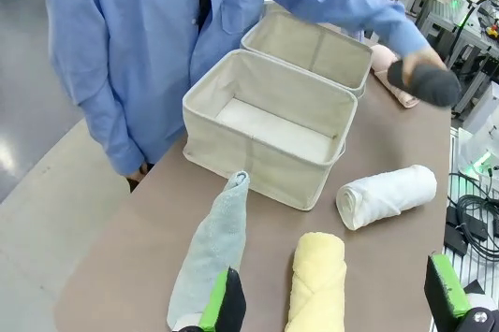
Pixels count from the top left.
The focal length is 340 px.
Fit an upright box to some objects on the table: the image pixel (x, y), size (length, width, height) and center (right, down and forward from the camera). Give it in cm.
- light blue rolled towel: [217, 244], [16.6, 6.3, 20.4], [-6.1, 13.0, 43.7] cm
- white rolled towel: [361, 202], [20.7, 8.1, 7.9], [27.1, 6.6, 62.4] cm

